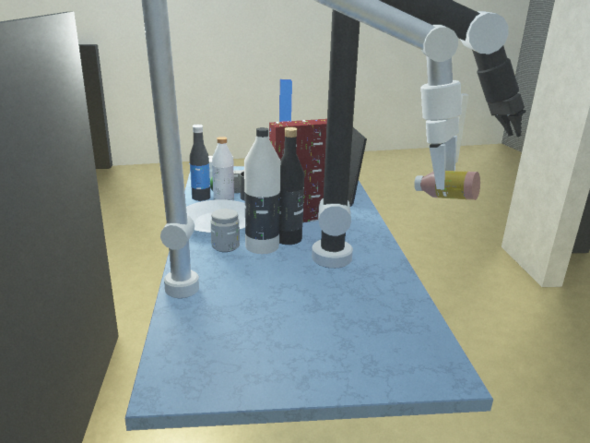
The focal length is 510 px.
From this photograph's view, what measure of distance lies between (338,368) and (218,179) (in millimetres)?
810

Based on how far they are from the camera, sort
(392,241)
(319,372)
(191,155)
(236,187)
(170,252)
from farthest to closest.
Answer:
(236,187), (191,155), (392,241), (170,252), (319,372)

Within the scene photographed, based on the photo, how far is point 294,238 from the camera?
1.35 metres

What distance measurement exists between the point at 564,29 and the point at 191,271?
88.48 inches

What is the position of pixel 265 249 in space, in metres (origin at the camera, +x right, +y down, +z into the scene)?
(-0.076, 0.071, 1.302)

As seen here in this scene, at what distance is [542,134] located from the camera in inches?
104.03

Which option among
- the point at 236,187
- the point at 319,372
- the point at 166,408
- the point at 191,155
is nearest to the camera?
the point at 166,408

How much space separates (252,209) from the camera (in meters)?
1.26

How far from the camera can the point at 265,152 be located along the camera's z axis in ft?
3.98

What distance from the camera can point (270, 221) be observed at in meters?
1.28

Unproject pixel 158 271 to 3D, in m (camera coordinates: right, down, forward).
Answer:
(-0.721, 0.265, 2.708)

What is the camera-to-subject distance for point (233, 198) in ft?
5.28

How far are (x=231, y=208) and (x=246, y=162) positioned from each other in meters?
0.34

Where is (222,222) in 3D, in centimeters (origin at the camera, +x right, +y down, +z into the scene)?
(-17.9, 0.3, 127.1)

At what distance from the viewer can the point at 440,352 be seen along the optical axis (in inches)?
38.21

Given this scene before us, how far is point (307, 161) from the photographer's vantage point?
55.62 inches

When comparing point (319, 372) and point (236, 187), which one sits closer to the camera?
point (319, 372)

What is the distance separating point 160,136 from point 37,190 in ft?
1.88

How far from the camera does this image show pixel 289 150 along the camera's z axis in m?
1.27

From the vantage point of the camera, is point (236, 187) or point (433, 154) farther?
point (236, 187)

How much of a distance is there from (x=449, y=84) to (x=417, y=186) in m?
0.21

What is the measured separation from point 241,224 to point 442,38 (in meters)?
0.77
